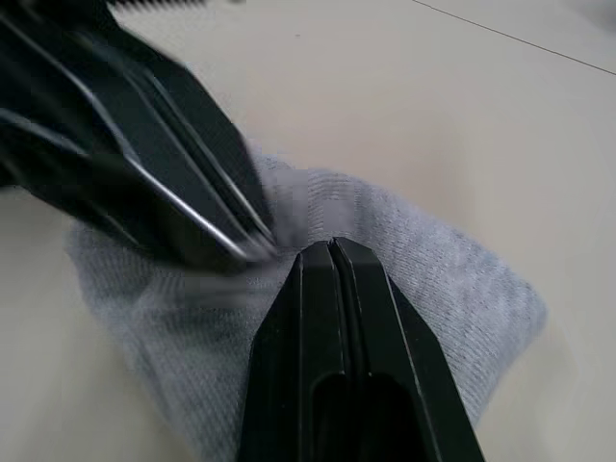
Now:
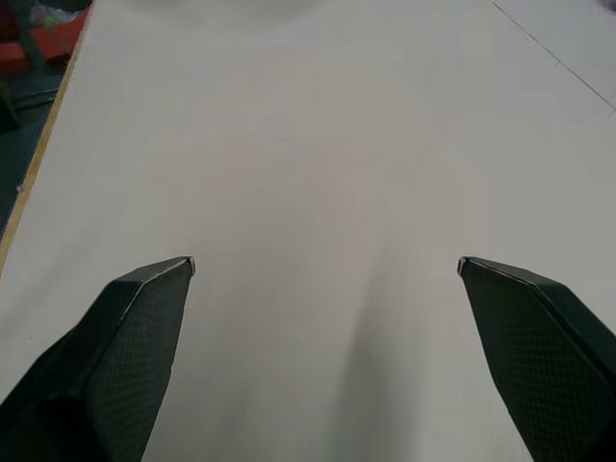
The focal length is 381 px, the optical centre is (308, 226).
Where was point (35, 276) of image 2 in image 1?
out of view
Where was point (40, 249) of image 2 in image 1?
out of view
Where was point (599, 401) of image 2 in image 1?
on the gripper
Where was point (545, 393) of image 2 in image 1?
on the gripper
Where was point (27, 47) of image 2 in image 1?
out of view
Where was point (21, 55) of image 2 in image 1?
out of view
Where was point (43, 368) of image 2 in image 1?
on the gripper
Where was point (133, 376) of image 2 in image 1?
on the gripper
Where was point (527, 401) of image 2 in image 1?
on the gripper
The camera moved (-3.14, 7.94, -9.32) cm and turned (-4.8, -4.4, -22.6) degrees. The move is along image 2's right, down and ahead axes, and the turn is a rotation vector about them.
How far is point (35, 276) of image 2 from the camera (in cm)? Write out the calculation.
Match in image 1: out of view, so can't triangulate
Estimated depth: about 13.5 cm
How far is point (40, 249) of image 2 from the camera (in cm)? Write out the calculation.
Match in image 1: out of view, so can't triangulate
Estimated depth: about 14.2 cm
